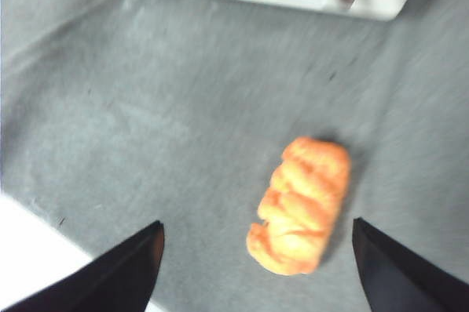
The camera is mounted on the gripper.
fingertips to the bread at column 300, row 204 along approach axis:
12.6 centimeters
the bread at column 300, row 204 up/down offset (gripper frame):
down: 6.4 centimeters
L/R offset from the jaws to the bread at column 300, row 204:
right: 3.1 centimeters
